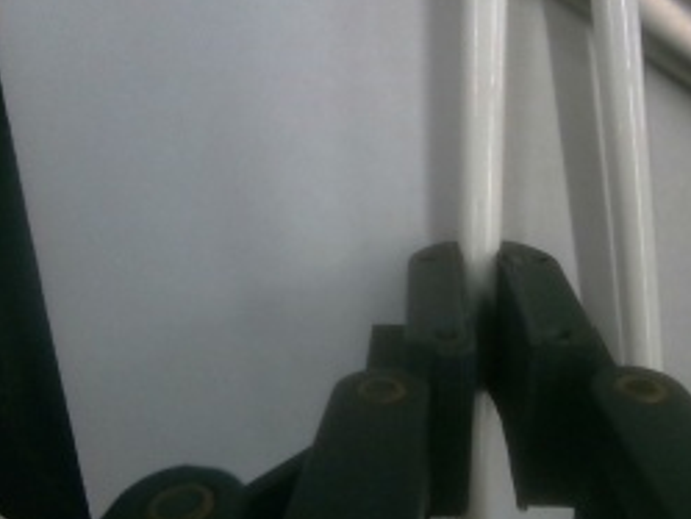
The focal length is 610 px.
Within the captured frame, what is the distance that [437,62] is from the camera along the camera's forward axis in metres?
0.108

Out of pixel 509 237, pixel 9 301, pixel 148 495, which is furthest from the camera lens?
pixel 9 301

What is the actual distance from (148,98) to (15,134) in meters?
0.023

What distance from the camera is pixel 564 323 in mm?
71

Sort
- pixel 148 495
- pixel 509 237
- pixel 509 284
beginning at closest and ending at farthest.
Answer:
1. pixel 148 495
2. pixel 509 284
3. pixel 509 237

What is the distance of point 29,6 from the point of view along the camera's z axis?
4.26 inches

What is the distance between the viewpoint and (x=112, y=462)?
0.373 feet

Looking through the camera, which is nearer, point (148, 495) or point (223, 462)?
point (148, 495)

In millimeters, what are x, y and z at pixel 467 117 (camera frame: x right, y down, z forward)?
(22, -26, 108)

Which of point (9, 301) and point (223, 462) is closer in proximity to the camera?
point (223, 462)

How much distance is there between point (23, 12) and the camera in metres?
0.108

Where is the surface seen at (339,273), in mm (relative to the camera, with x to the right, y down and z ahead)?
(-1, 2, 111)

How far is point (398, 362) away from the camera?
7.5 cm

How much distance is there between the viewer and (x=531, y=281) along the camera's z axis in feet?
0.268

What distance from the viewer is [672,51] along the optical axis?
103 millimetres

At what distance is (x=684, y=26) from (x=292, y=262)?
83mm

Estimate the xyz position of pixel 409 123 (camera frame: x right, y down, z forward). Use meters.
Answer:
(0.012, -0.025, 0.109)

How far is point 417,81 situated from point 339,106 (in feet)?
0.049

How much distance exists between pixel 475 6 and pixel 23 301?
0.380 feet

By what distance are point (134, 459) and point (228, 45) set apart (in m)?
0.075

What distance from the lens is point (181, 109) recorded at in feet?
0.358

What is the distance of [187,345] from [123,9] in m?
0.059

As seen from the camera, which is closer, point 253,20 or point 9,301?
point 253,20
